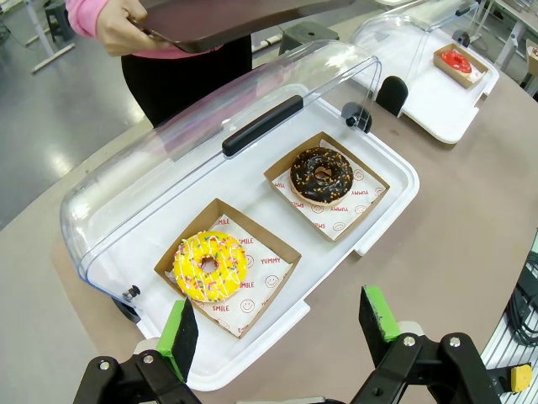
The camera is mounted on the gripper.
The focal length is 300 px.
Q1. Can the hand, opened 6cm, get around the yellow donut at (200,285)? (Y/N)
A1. N

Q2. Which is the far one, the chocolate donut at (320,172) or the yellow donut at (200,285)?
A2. the chocolate donut

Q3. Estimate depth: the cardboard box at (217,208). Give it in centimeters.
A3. around 41.3cm

